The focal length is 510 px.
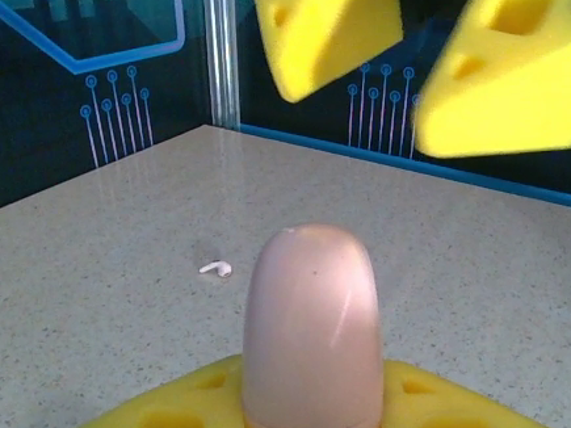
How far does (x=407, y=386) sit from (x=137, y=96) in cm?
79.5

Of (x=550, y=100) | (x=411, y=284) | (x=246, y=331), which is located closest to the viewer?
(x=246, y=331)

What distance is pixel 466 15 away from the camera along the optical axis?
0.327 feet

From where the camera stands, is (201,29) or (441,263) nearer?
(441,263)

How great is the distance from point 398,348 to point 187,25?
656 millimetres

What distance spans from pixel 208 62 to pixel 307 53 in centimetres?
82.8

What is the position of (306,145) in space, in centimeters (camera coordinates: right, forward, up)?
(3.7, 88.2, 11.9)

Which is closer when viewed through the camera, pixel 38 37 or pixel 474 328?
pixel 474 328

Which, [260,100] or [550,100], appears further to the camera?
[260,100]

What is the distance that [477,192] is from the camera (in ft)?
2.23

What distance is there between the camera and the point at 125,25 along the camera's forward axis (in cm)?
75.3

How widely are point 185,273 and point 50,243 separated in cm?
17.2

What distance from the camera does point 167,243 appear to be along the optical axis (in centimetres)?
57.9

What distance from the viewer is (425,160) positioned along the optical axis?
2.598 feet

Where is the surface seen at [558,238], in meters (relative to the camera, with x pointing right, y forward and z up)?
(0.315, 0.572, -0.028)

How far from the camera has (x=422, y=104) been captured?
100mm

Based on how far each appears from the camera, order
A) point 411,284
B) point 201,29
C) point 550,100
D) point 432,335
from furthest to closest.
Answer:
point 201,29 > point 411,284 > point 432,335 > point 550,100

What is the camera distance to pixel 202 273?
526 mm

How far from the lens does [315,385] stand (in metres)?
0.06

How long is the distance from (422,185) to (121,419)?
0.67 meters

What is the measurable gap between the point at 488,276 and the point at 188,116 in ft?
1.95

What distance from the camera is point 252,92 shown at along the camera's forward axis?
93.3 centimetres

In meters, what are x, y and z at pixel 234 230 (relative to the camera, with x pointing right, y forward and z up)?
(-0.059, 0.601, -0.019)
